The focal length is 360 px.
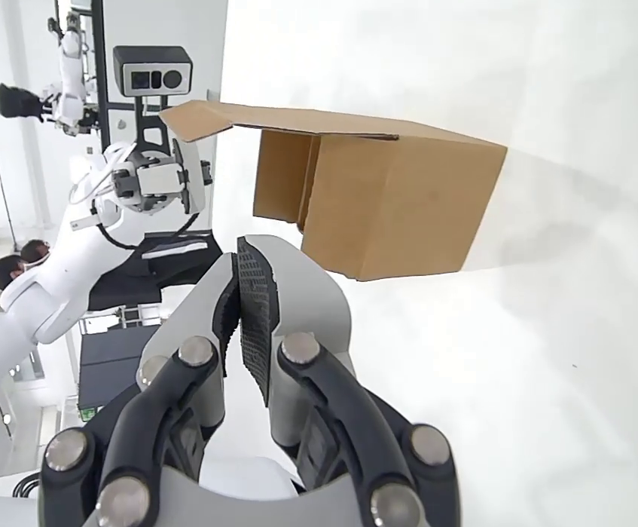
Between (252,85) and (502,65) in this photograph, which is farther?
(252,85)

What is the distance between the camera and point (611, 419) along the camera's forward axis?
0.18 metres

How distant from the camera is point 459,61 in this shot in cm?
23.6

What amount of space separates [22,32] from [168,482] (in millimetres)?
6772

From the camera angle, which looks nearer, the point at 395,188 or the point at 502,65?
the point at 395,188

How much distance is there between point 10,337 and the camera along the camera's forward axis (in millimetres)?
473

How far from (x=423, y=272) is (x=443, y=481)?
0.544ft

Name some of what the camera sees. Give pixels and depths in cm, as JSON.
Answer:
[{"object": "carton", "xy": [380, 200], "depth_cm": 19.0}]

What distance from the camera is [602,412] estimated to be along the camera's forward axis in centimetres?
18.2

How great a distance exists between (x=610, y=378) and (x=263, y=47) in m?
0.52

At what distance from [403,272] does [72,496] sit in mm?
189

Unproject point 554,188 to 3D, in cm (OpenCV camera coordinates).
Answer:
(11.8, -3.8, 19.5)

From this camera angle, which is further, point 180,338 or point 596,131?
point 596,131

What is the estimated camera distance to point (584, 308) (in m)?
0.19

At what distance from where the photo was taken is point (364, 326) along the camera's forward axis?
34.4cm

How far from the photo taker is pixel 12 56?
4348 mm

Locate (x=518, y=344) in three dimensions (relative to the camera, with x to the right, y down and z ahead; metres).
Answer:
(0.111, 0.046, 0.218)

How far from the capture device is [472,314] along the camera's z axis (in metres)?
0.24
